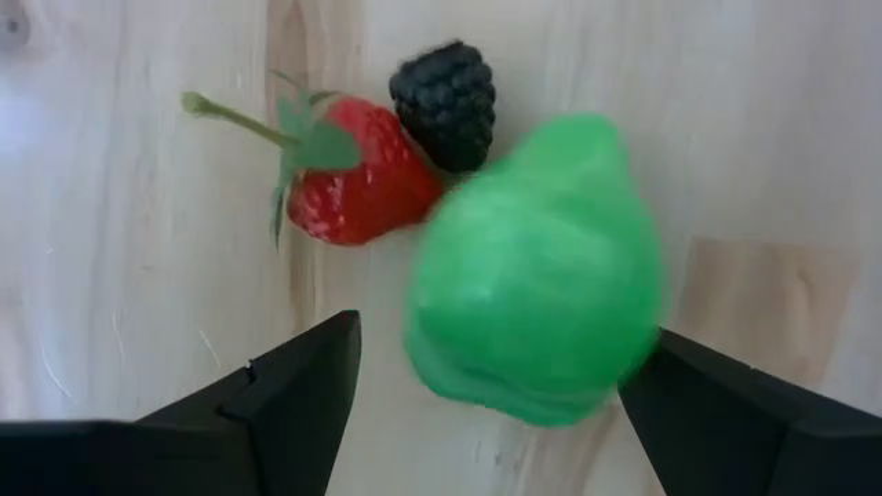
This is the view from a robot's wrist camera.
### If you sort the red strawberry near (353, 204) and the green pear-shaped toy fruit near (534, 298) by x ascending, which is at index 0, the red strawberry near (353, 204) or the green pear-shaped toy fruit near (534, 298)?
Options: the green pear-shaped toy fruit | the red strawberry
the red strawberry

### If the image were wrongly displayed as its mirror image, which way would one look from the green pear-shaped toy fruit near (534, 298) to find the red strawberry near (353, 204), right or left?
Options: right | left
right

